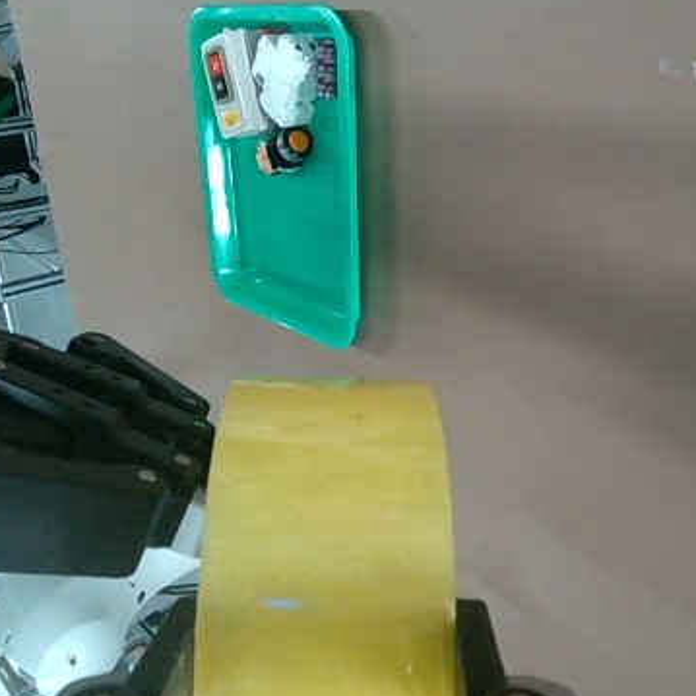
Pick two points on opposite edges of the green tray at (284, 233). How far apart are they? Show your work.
Physical span ≈ 33.9 cm
Opposite edges: (269, 3), (283, 325)
Apparent span = √((283 − 269)² + (325 − 3)²) = 322 px
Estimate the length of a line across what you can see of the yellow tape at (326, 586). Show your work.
Physical span ≈ 4.7 cm
Opposite edges: (198, 605), (452, 605)
Apparent span = 452 − 198 = 254 px
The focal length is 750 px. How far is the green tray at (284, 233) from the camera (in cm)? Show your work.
Distance from the camera = focal length × physical span / apparent span = 750 × 33.9 / 322 = 79.0 cm
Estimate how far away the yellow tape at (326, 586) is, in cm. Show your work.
Distance from the camera = focal length × physical span / apparent span = 750 × 4.7 / 254 = 13.9 cm
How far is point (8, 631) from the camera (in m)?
0.760
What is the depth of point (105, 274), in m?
1.288
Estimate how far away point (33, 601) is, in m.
0.772
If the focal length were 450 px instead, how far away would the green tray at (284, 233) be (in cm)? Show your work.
Distance from the camera = focal length × physical span / apparent span = 450 × 33.9 / 322 = 47.4 cm
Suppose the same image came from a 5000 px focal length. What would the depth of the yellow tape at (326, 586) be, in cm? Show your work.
Distance from the camera = focal length × physical span / apparent span = 5000 × 4.7 / 254 = 92.5 cm
